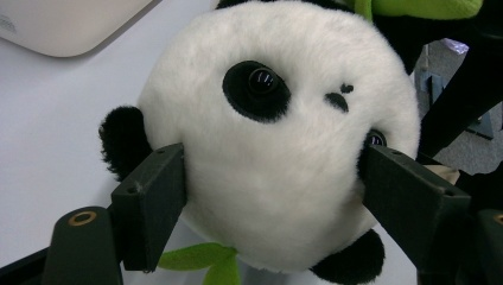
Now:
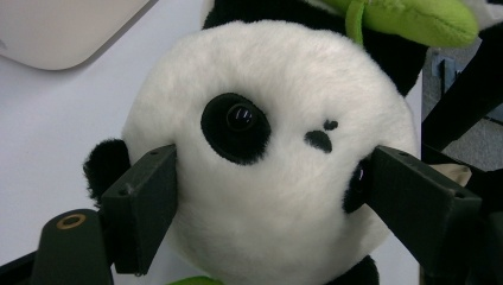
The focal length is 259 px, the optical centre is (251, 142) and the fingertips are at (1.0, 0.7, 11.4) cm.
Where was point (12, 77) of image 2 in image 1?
[17, 63]
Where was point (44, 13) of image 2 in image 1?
out of view
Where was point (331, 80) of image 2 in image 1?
[347, 47]
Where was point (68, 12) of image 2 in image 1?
out of view
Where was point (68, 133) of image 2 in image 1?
[73, 117]
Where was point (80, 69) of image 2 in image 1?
[85, 58]
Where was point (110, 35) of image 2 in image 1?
[117, 26]
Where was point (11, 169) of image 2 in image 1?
[14, 150]
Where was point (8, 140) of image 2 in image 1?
[12, 122]
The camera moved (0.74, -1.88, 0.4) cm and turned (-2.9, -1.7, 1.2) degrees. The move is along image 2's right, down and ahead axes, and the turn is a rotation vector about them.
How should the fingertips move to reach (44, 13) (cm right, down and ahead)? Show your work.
In image 1: out of view, so can't triangulate
Depth ≈ 16.2 cm
Right of the camera ≈ -13.1 cm
Down from the camera ≈ -8.2 cm
Offset = (right, down, depth) - fingertips = (-13.1, -8.2, 16.2) - (1.0, 0.7, 11.4) = (-14.1, -8.9, 4.8) cm
If I closed now, would that point be between the fingertips? no
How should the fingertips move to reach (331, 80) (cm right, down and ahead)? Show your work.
In image 1: (347, 47)
Lens distortion: small
Corrected for the turn = (347, 47) rotated by (2.9, 1.7, -1.2) degrees = (356, 28)
Shift in y = 28 - 80 = -52 px
Pixels from centre = 28 - 142 = -114 px
Depth = (focal length · move down - pixels from centre · move ahead) / shift = (259 · (-1.88) - (-114) · 0.4) / (-52) = (-486.92 - (-45.6)) / (-52) = -441.32 / (-52) = 8.5 cm
Right of the camera = (x - centre x) · depth / focal length = (331 - 251) · 8.5 / 259 = 2.6 cm
Down from the camera = (y - centre y) · depth / focal length = (80 - 142) · 8.5 / 259 = -2.0 cm
Offset = (right, down, depth) - fingertips = (2.6, -2.0, 8.5) - (1.0, 0.7, 11.4) = (1.6, -2.7, -2.9) cm
If I closed now, would that point be between the fingertips? no
